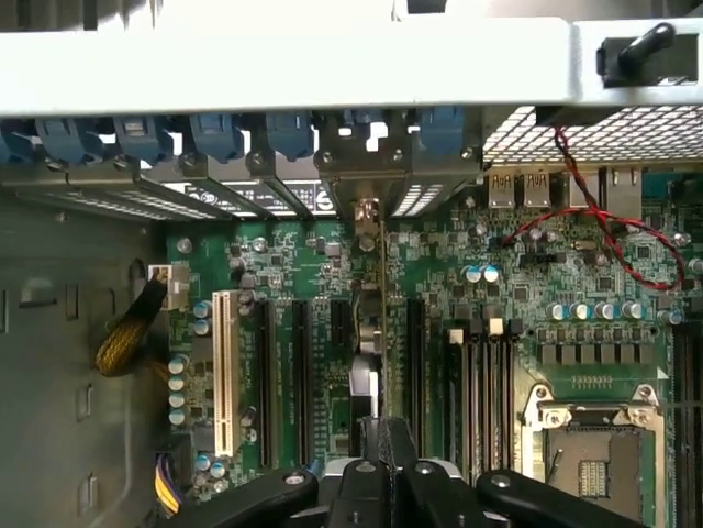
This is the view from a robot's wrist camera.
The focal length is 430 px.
(1) Give me the range from the camera to the green motherboard at x=515, y=286.
Solution: Approximately 234mm
(2) So how far away from us is the empty processor socket at x=599, y=450 in this picture?
Solution: Approximately 231mm
(3) what is distance of the spot at pixel x=148, y=315 to the camera
Solution: Approximately 178mm
(4) Checking: how far is the green motherboard at x=515, y=286 from the empty processor socket at x=599, y=450?
Solution: Approximately 99mm
(5) The spot at pixel x=438, y=183 and the spot at pixel x=45, y=103: which of them is farther from the lens?
Solution: The spot at pixel x=438, y=183
(6) Camera distance of the spot at pixel x=34, y=393?
Solution: Approximately 152mm
(7) Checking: how far is the spot at pixel x=282, y=124 from my camera right now?
Solution: Approximately 113mm
(8) How far does the spot at pixel x=127, y=149 sit from the spot at pixel x=148, y=315?
Solution: Approximately 83mm
